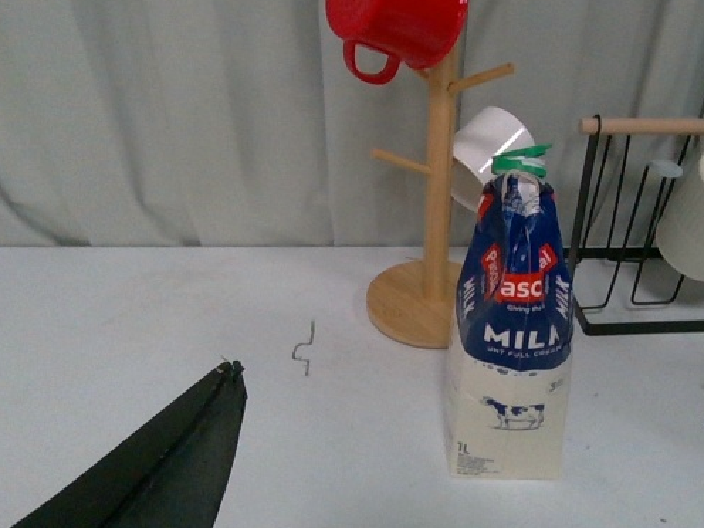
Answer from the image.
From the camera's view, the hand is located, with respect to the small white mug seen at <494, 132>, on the left.
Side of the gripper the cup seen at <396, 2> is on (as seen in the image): left
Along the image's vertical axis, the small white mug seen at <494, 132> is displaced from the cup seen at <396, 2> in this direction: down.
